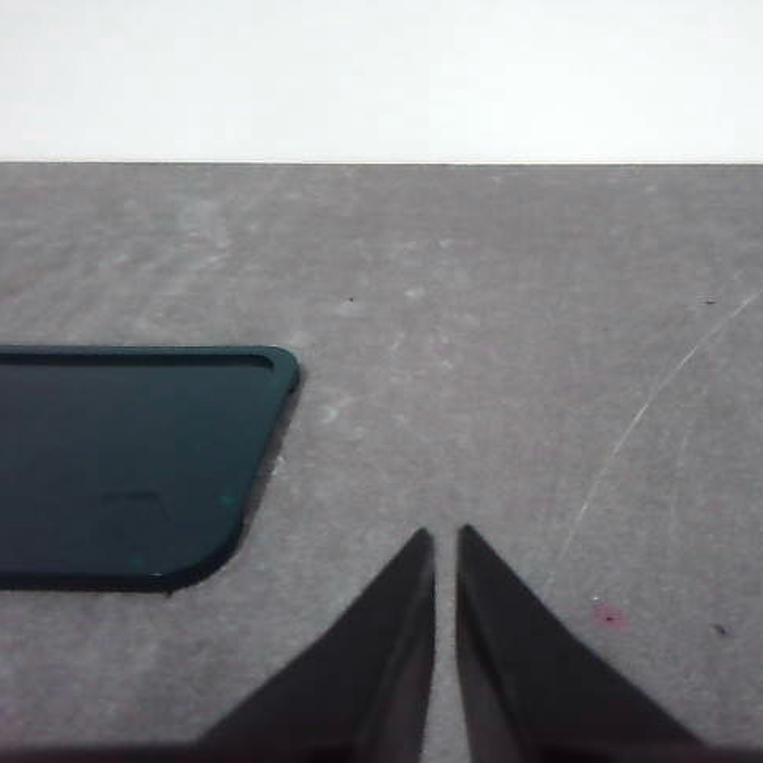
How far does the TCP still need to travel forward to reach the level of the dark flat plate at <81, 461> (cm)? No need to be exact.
18
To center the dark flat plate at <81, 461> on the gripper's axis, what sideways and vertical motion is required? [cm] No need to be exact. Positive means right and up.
(-16, -8)
